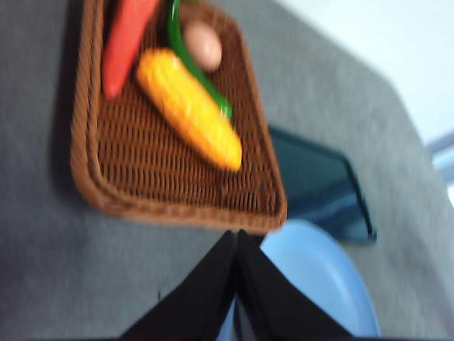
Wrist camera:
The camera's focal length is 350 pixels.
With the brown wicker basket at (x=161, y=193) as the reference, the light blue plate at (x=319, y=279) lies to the right in the picture.
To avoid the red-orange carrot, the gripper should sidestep right.
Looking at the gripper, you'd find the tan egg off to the left in this shot.
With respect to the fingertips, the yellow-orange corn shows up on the left side of the frame.
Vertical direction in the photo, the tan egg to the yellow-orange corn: down.
